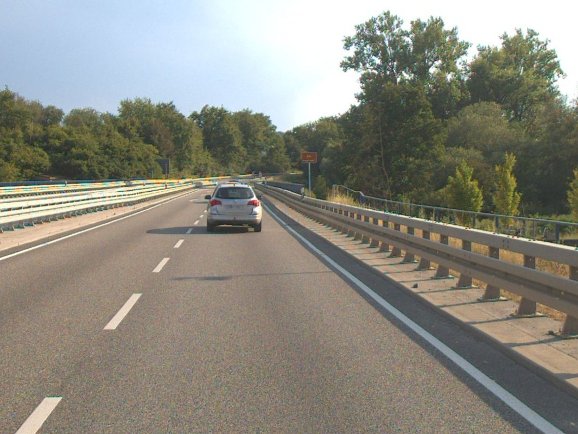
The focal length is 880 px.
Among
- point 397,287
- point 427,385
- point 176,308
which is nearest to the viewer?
point 427,385

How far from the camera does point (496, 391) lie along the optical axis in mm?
7042

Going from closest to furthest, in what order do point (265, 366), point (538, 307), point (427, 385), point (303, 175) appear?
point (427, 385)
point (265, 366)
point (538, 307)
point (303, 175)

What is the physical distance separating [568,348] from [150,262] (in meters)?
11.4

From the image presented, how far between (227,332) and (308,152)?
4394cm

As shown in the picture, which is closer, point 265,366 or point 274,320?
point 265,366

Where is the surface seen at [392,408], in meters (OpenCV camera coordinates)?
(0.76, 1.34, 6.54)

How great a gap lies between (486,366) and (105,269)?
10.3m

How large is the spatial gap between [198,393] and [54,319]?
4212 millimetres

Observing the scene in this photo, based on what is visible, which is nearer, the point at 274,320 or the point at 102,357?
the point at 102,357

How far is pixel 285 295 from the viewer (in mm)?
13046

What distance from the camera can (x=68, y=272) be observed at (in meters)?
16.0

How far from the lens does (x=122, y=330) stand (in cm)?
978

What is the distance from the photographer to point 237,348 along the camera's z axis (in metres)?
8.77

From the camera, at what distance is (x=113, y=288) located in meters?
13.7

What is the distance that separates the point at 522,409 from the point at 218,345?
344 centimetres

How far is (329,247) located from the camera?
2270 centimetres

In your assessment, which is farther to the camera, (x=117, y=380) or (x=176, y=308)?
(x=176, y=308)

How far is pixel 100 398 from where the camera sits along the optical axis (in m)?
6.69

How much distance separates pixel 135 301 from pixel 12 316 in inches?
75.8

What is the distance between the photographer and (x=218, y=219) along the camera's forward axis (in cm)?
2685

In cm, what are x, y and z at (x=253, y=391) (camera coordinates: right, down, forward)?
(-28, 131, 696)

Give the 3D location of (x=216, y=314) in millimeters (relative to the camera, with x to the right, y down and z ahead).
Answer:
(-918, 1171, 11057)
